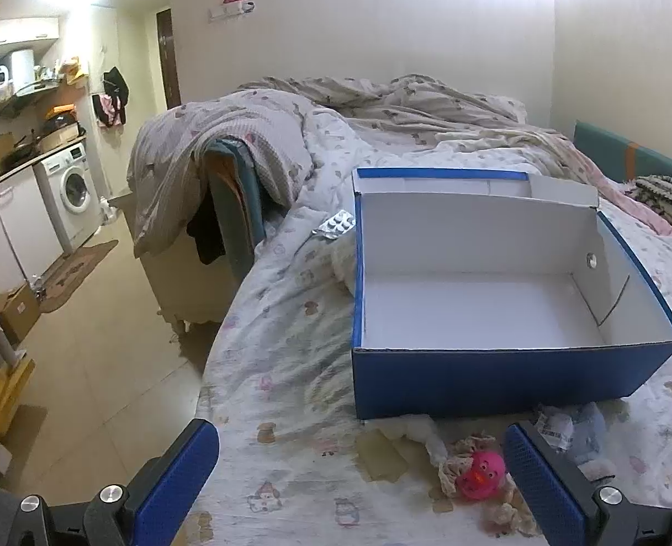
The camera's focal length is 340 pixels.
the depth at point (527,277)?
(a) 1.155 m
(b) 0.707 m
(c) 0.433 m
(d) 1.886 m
(c) 0.433 m
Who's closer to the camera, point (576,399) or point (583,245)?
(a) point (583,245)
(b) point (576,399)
(b) point (576,399)
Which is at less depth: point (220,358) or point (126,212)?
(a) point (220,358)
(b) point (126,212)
(a) point (220,358)
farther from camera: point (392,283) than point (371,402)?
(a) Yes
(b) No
(a) Yes
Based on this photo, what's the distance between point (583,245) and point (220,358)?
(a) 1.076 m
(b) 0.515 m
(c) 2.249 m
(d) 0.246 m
(b) 0.515 m
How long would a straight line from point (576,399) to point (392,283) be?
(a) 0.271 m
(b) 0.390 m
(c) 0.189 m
(a) 0.271 m
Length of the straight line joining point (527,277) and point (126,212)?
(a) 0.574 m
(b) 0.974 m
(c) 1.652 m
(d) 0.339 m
(b) 0.974 m
